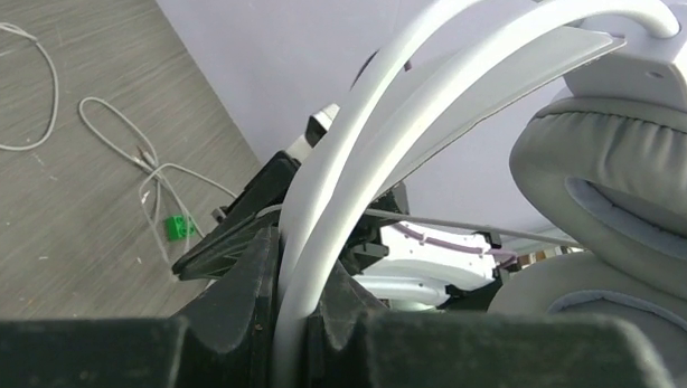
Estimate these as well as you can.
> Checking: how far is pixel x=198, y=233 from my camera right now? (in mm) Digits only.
708
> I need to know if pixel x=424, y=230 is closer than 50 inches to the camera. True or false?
True.
